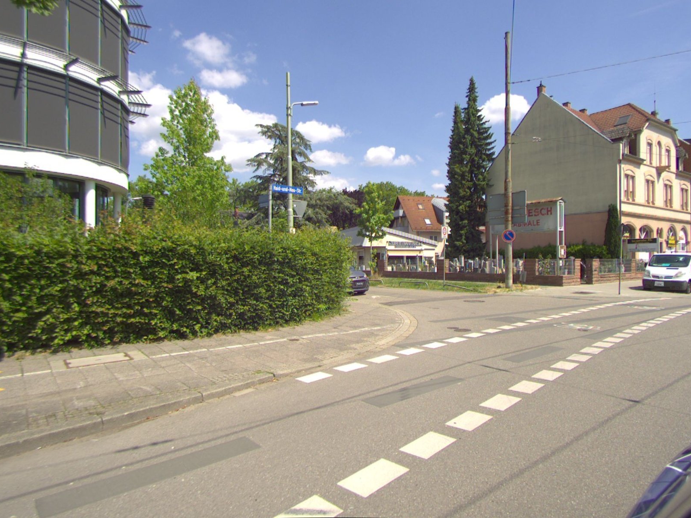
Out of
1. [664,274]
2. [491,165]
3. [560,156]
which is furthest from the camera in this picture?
[491,165]

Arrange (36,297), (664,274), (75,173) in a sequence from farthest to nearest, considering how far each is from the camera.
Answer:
(664,274), (75,173), (36,297)

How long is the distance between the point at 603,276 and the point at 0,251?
27.9 m

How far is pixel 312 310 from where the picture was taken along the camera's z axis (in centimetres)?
1004

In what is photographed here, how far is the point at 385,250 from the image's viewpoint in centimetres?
3723

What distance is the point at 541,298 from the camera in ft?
53.3

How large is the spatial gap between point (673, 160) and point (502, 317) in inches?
1601

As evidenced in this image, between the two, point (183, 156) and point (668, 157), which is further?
point (668, 157)

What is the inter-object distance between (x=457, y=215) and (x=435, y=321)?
34.5 m

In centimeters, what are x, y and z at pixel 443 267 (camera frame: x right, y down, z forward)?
(650, 55, 2858)

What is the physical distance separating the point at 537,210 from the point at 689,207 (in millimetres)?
29537

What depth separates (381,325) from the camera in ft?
31.3

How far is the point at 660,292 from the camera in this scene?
2007cm

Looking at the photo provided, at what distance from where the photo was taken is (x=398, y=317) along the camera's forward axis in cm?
1089

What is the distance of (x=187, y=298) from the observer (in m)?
7.68

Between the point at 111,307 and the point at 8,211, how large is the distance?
509 cm

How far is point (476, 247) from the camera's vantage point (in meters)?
43.3

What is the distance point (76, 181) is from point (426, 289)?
15.1 metres

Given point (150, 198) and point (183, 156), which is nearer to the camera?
point (183, 156)

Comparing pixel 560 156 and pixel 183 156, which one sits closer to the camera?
pixel 183 156

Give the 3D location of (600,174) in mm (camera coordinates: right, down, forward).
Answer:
(20646, -6615, 35216)

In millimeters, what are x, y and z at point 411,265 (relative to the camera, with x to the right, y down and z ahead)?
(5764, 527, 37767)

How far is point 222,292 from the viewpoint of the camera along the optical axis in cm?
803
